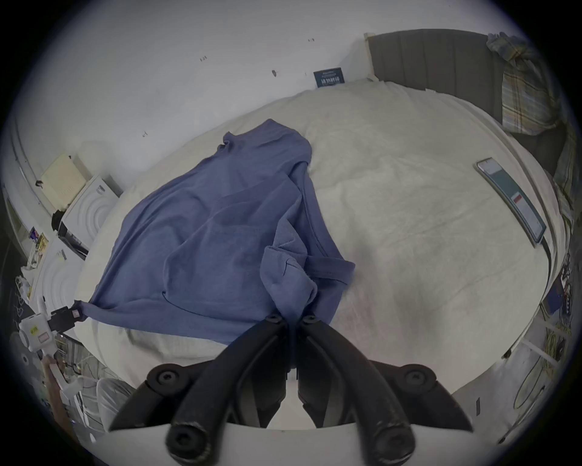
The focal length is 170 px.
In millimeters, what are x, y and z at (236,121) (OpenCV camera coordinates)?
(-261, -541, 697)

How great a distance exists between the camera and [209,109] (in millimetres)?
809

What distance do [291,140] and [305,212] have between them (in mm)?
198

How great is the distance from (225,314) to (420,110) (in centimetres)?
55.8

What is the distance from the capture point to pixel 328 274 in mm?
147

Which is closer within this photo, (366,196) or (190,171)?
(366,196)

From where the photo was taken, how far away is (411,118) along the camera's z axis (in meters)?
0.260

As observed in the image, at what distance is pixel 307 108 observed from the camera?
45.7cm

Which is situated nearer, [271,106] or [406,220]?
[406,220]

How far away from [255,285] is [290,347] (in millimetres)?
77

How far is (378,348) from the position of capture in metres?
0.102

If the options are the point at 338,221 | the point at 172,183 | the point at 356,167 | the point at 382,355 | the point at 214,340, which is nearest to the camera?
the point at 382,355

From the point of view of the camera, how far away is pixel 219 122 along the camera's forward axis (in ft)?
2.895

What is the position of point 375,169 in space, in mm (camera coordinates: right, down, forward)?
(115, -87, 206)

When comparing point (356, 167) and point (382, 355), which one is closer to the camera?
point (382, 355)

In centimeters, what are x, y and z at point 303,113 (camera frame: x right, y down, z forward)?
(3.7, -35.4, 43.0)

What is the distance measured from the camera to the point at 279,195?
22.1 cm

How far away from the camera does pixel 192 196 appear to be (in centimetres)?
31.3

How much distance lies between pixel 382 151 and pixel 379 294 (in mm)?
215

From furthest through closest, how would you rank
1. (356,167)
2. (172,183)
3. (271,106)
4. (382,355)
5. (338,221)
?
1. (271,106)
2. (172,183)
3. (356,167)
4. (338,221)
5. (382,355)

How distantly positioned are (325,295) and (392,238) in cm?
8.5

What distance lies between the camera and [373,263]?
0.464ft

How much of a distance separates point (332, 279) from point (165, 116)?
1.334 meters
